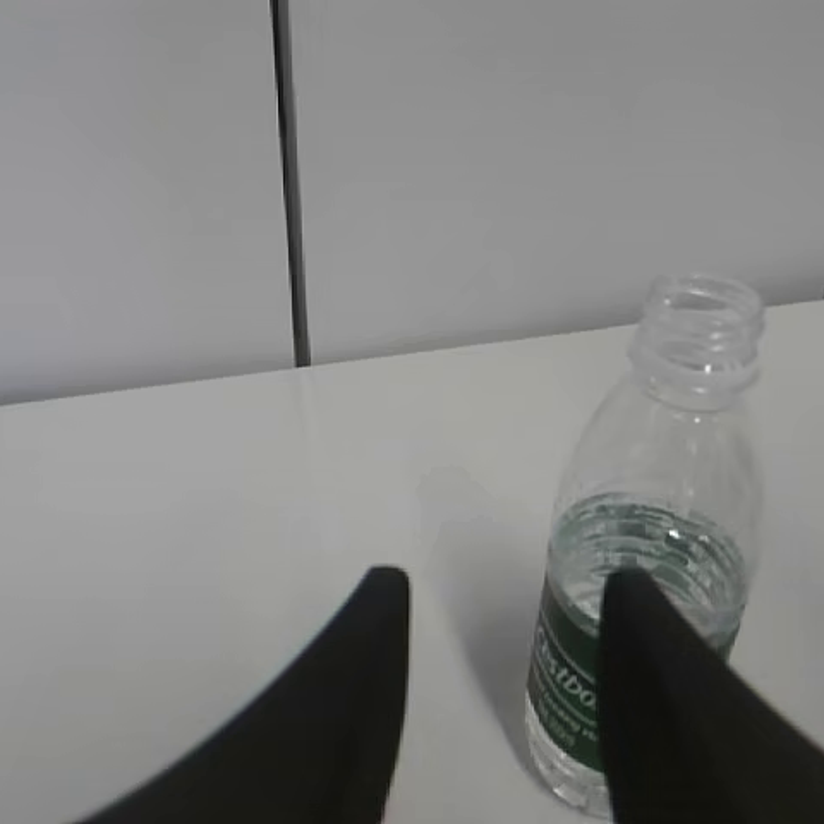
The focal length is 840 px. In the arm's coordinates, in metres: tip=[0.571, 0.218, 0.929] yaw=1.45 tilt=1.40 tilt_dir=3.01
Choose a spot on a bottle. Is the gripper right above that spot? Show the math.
Bottle: at (660, 515)
Spot straight below the gripper: below the picture
Gap right in the picture ≈ 0.042 m
Gap up in the picture ≈ 0.088 m
Picture right, in the arm's axes = (cos(yaw), sin(yaw)) = (cos(1.45), sin(1.45)) = (0.121, 0.993)
Picture up, in the arm's axes = (-sin(yaw), cos(yaw)) = (-0.993, 0.121)
Move = gap right × picture right + gap up × picture up = 0.042 × (0.121, 0.993) + 0.088 × (-0.993, 0.121) = (-0.082, 0.052) m
Target = tip + move = (0.571, 0.218) + (-0.082, 0.052) = (0.489, 0.270) m
Distance to move = √((-0.082)² + 0.052²) = 0.097 m
Lined up (within 0.02 m)? 0.097 ≥ 0.02, so no
